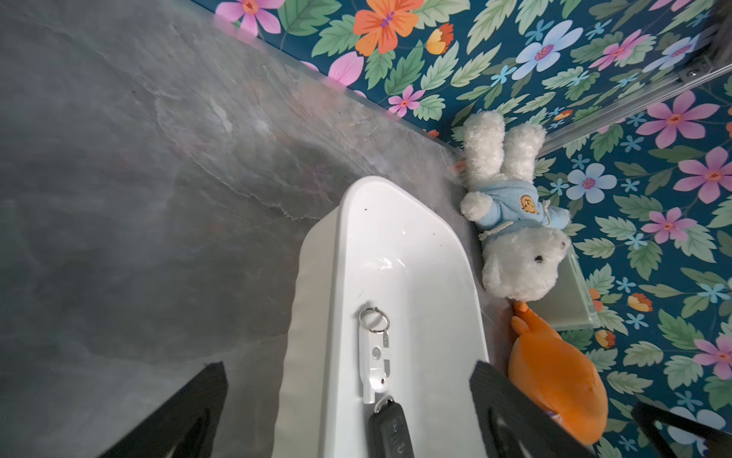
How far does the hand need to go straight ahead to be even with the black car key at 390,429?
About 4.1 centimetres.
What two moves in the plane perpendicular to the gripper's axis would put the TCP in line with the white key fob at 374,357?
Right 1.7 centimetres and down 9.3 centimetres.
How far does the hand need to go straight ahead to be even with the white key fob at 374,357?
About 8.0 centimetres.
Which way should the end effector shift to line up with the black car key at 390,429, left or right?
Right.
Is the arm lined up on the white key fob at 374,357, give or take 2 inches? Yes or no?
No.
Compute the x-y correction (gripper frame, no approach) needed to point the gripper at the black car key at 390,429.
Right 2.7 centimetres and down 11.5 centimetres.
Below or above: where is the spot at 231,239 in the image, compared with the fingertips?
Above.
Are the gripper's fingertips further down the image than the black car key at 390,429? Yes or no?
No.
